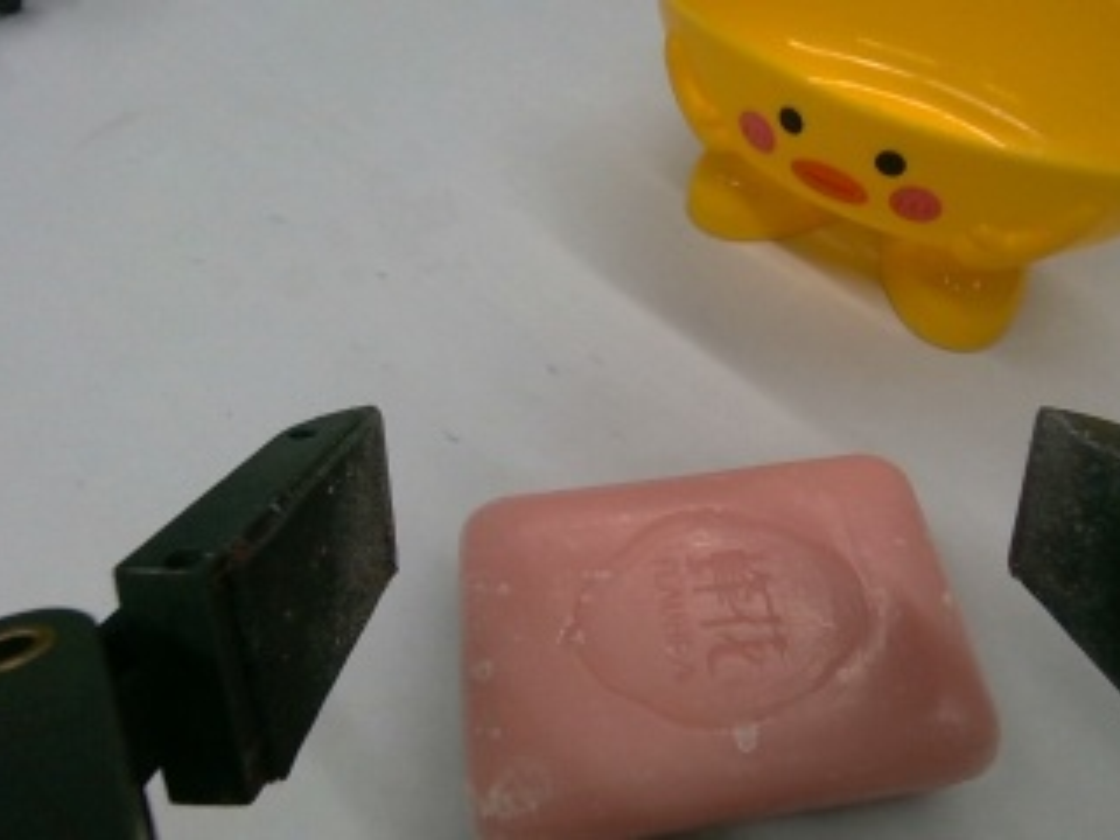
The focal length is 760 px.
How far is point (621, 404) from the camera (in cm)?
16.8
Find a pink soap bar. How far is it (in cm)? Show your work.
Position in the image: (726, 673)
Edges: (467, 680), (960, 619)
Apparent span = √((960 - 467)² + (680 - 619)²) = 497 px
Real span ≈ 7.3 cm
Depth = focal length · real span / apparent span = 760 · 7.3 / 497 = 11.2 cm
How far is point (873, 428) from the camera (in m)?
0.166
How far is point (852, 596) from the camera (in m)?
0.114
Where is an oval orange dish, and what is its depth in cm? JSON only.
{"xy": [1030, 96], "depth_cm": 17.9}
